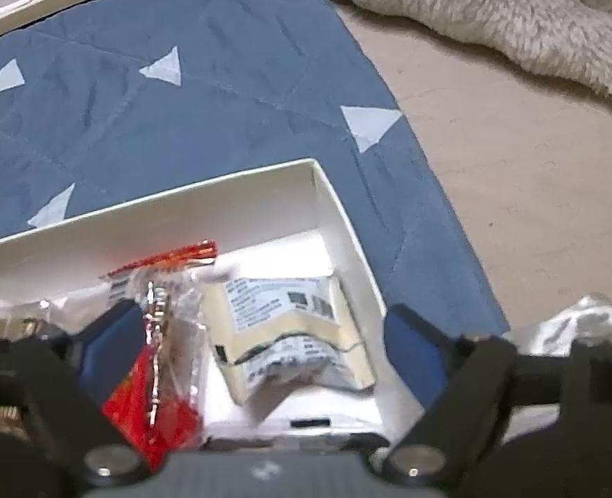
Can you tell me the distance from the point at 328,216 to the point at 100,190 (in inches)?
5.99

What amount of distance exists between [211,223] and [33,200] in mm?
140

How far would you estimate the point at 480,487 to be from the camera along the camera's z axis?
0.179 ft

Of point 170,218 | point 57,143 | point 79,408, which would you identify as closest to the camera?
point 79,408

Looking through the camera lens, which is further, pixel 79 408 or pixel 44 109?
pixel 44 109

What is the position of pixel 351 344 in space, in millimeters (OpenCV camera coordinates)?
(21, 43, 231)

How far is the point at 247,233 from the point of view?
269mm

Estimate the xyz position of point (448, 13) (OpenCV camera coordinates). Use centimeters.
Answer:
(10.5, -16.5, 33.3)

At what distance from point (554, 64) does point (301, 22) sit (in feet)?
0.62

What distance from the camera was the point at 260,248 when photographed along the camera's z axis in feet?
0.90

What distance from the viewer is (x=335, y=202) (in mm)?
225

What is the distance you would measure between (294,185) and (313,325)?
7.1 centimetres

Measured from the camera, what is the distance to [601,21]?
283mm

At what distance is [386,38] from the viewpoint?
37.7 cm

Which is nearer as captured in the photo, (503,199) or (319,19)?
(503,199)

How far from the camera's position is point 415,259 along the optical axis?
262mm

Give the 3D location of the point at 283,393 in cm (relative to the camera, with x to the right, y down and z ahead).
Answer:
(-1.0, 6.6, 23.0)

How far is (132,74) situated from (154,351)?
235 mm

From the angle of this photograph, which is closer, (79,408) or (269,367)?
(79,408)

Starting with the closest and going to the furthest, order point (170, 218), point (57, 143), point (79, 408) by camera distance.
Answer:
point (79, 408), point (170, 218), point (57, 143)

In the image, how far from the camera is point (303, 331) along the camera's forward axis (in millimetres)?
219

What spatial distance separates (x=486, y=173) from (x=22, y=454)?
0.30m

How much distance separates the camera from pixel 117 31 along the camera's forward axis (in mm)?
388
